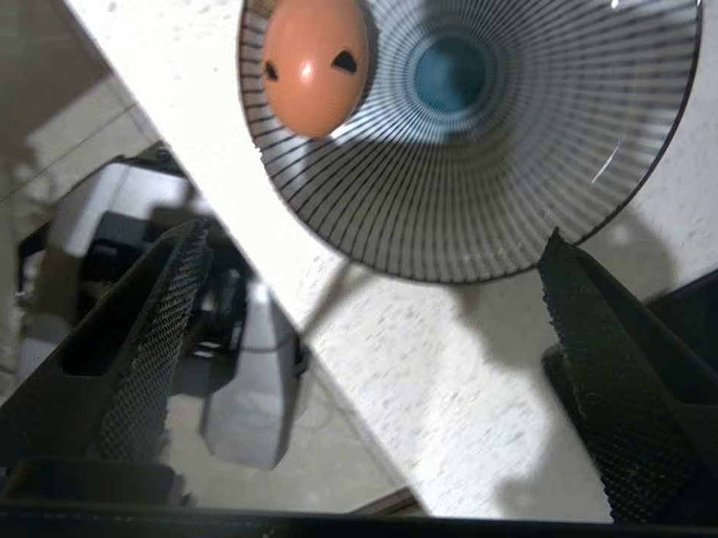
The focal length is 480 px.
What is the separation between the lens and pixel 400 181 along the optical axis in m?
0.23

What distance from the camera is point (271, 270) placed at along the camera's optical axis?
254 mm

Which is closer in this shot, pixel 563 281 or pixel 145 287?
pixel 145 287

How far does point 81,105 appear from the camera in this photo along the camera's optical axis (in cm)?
98.4

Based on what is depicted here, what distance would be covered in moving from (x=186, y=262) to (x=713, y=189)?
9.99 inches

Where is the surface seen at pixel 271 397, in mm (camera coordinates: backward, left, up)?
(-943, 172, -253)

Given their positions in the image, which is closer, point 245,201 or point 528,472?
point 245,201

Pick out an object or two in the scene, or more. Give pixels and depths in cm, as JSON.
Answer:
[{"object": "egg", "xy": [315, 66], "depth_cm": 17.6}]

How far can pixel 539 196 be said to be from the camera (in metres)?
0.23

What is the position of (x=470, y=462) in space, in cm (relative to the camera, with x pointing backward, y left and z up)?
(-29.9, -6.8, -11.8)

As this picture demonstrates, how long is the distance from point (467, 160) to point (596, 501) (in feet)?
0.76

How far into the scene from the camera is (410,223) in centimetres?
23.3

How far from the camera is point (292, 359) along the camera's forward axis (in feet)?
3.17

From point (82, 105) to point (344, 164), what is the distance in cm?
100.0

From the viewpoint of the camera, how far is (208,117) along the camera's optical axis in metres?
0.22

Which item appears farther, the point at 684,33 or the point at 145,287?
the point at 684,33

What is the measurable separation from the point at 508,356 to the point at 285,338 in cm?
70.8

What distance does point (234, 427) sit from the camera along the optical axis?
0.95 meters
